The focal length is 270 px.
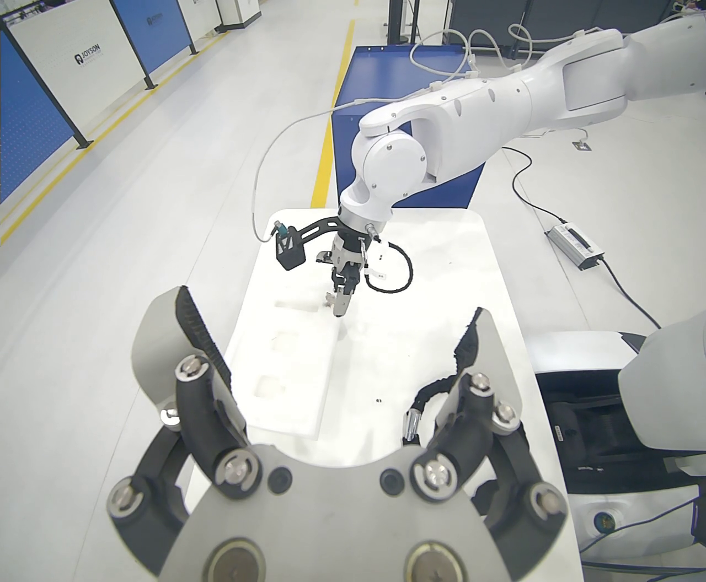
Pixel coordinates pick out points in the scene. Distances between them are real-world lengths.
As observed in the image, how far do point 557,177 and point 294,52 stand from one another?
3.720 m

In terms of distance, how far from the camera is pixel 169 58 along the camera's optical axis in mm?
3443

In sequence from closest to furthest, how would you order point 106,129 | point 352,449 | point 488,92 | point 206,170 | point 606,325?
point 488,92, point 352,449, point 606,325, point 206,170, point 106,129

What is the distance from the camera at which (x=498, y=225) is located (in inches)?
59.98

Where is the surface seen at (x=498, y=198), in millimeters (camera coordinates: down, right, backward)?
(-629, 1032, -1651)

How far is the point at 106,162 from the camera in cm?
224.6

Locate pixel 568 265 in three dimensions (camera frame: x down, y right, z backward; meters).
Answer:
(-0.163, 1.209, -1.328)

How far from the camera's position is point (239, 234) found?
1609 millimetres

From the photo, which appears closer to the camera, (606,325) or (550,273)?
(606,325)

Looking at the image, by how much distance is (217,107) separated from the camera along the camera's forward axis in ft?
8.737

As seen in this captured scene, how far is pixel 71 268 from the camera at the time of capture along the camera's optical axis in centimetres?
156.3

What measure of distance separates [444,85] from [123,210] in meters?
2.298

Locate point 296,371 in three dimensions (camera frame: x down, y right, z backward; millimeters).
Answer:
(135, -75, -476)

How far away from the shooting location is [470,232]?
0.685 meters

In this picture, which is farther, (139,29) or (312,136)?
(139,29)

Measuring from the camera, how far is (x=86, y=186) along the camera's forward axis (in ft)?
6.757

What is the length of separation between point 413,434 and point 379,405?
7.5 cm

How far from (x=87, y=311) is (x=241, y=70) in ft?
11.653

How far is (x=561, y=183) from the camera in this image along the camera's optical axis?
66.82 inches

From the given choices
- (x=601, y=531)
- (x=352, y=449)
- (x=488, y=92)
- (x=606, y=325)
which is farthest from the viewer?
(x=606, y=325)

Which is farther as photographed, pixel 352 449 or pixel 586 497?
pixel 586 497

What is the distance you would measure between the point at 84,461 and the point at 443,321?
57.82 inches

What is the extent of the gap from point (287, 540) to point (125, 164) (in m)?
3.073
